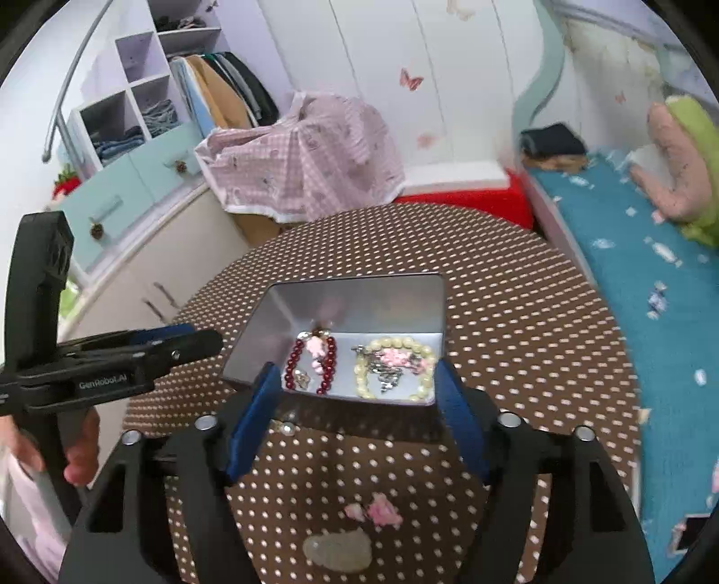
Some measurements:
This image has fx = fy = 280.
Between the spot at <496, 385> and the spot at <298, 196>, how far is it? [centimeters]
83.4 cm
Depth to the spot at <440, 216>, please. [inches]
14.0 in
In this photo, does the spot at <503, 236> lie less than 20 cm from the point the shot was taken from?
no
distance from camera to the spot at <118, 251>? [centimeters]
67.7 cm
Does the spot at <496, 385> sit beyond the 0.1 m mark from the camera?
yes
